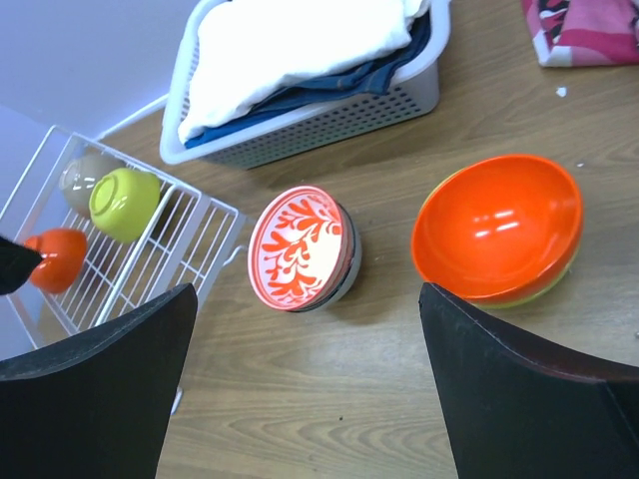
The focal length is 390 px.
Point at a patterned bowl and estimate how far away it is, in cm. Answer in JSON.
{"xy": [301, 248], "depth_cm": 40.0}
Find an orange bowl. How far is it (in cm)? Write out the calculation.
Location: (497, 230)
Edges: (430, 194), (571, 259)
Size in pixels = √((571 − 430)² + (259 − 194)²) = 155 px
Physical size ≈ 10.8 cm
Distance = focal length × physical size / size in pixels = 390 × 10.8 / 155 = 27.2 cm
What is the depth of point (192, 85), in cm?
48.5
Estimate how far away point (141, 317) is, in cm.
10.9
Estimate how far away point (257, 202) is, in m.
0.505
